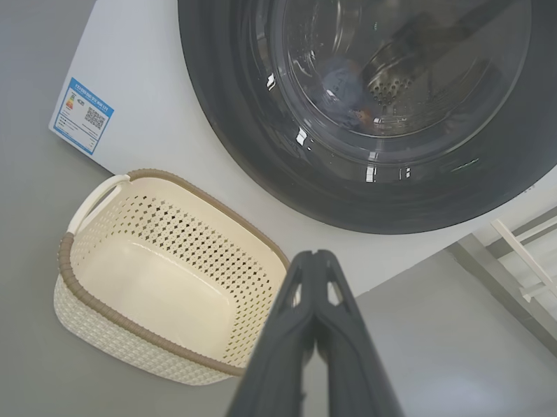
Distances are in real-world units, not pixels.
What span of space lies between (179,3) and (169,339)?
429 mm

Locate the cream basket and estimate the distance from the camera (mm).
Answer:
[107,336], 384 mm

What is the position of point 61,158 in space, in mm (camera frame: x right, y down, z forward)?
(-331, -78, 560)

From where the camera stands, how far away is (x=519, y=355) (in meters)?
1.25

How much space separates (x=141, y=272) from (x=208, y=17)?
371 millimetres

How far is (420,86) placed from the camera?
40.7 centimetres

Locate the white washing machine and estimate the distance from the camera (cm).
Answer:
[143, 75], 45.5 cm

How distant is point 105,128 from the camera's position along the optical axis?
0.52 metres

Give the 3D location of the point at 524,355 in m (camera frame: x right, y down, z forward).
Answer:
(1.018, 0.617, 1.290)

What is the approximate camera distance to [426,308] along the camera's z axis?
39.36 inches

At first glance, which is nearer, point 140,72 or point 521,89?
point 521,89

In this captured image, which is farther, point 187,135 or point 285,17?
point 187,135

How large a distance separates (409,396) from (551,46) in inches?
28.75

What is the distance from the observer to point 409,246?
53.2 cm

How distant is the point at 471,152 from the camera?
1.294 feet

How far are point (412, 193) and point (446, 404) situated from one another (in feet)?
2.19

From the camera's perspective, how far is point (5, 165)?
19.78 inches

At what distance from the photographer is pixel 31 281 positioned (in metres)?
0.45

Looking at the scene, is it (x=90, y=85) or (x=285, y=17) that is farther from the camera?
(x=90, y=85)
